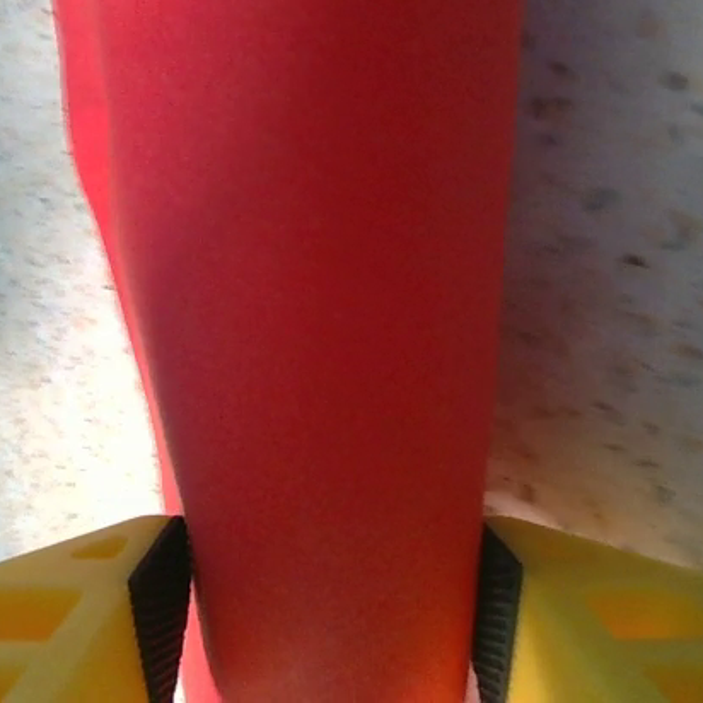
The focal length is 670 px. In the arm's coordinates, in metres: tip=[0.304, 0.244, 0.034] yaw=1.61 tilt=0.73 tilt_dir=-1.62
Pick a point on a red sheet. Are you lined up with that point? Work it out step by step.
Red sheet: pixel (290, 53)
Going straight down, the gripper lands at: (324, 548)
Offset right in the picture ~ 0.004 m
Offset up in the picture ~ 0.065 m
Picture right, in the arm's axes = (cos(yaw), sin(yaw)) = (cos(1.61), sin(1.61)) = (-0.039, 0.999)
Picture up, in the arm's axes = (-sin(yaw), cos(yaw)) = (-0.999, -0.039)
Move = offset right * picture right + offset up * picture up = 0.004 * (-0.039, 0.999) + 0.065 * (-0.999, -0.039) = (-0.065, 0.001) m
Goal = tip + move = (0.304, 0.244) + (-0.065, 0.001) = (0.239, 0.245) m
Distance to move = sqrt((-0.065)**2 + 0.001**2) = 0.065 m
Lined up (within 0.02 m)? 0.065 >= 0.02, so no
